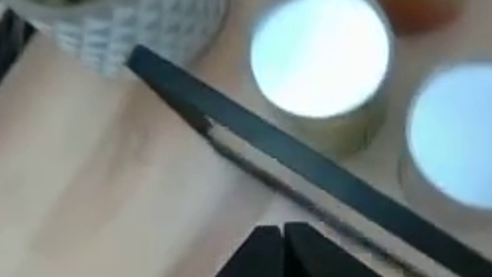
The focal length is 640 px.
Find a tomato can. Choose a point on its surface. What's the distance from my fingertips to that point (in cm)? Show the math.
Where the fingertips would meet: pixel (279, 253), depth ≈ 11.0 cm
Tomato can: pixel (321, 46), depth ≈ 30.0 cm
Forward = object depth − fingertip depth = 30.0 − 11.0 = 19.0 cm
Right of the fingertips ≈ 3.7 cm
Down from the fingertips ≈ -6.3 cm
Straight-line distance = √(forward² + right² + down²) = √(19.0² + 3.7² + (-6.3)²) = 20.4 cm
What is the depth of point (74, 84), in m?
0.480
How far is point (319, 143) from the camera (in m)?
0.333
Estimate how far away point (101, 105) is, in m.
0.471
